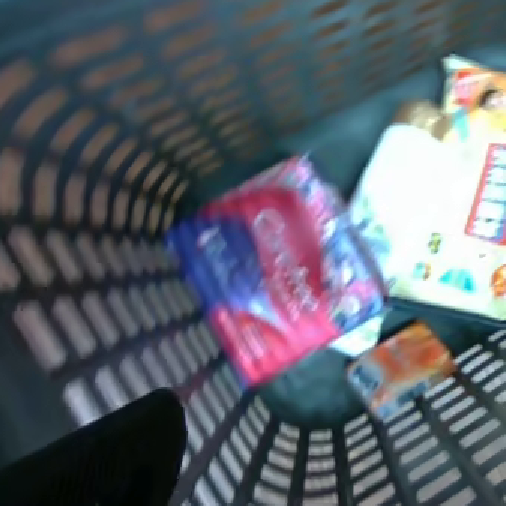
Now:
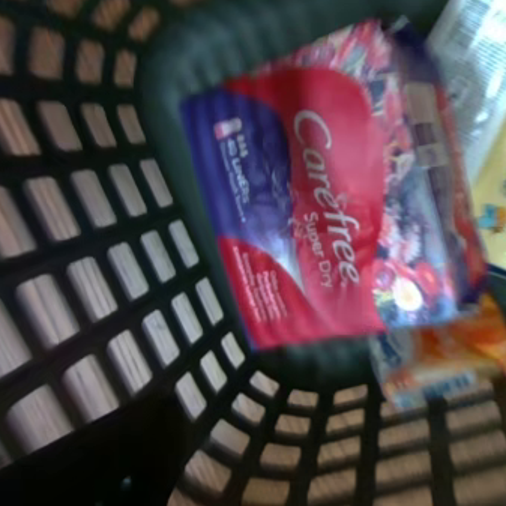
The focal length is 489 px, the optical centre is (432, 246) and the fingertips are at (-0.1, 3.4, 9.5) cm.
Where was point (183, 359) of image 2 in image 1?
[224, 425]
